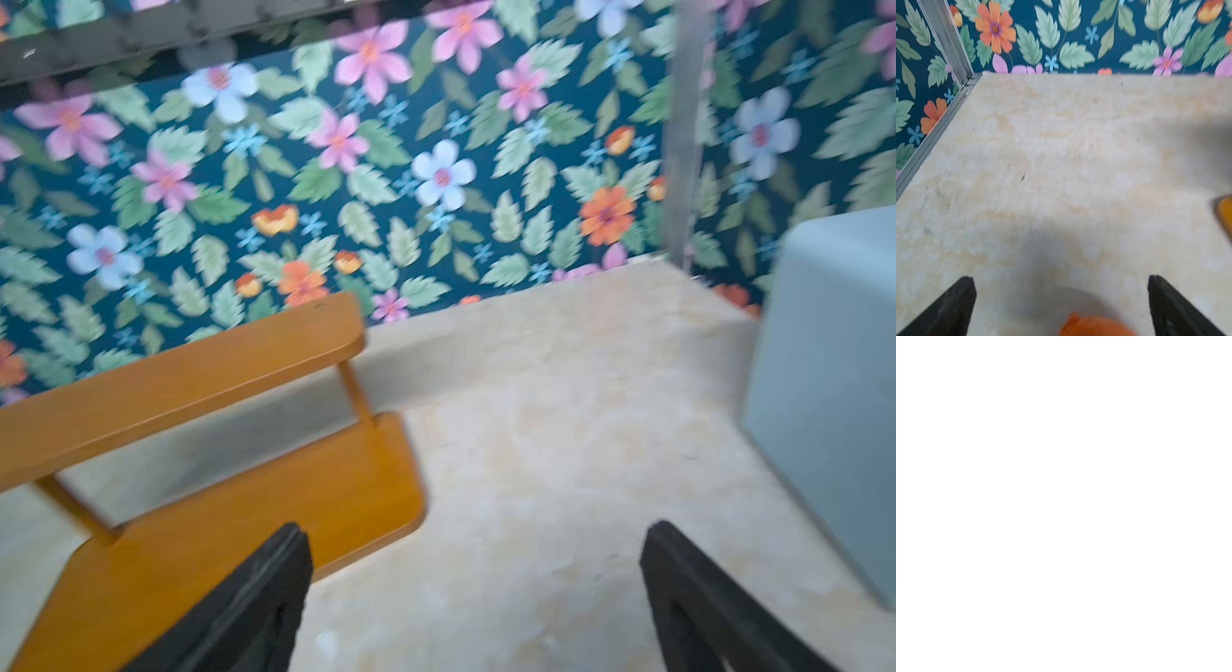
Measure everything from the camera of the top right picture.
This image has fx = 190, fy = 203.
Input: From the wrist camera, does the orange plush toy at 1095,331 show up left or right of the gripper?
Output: Right.
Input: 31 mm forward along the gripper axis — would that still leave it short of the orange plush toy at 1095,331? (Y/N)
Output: N.
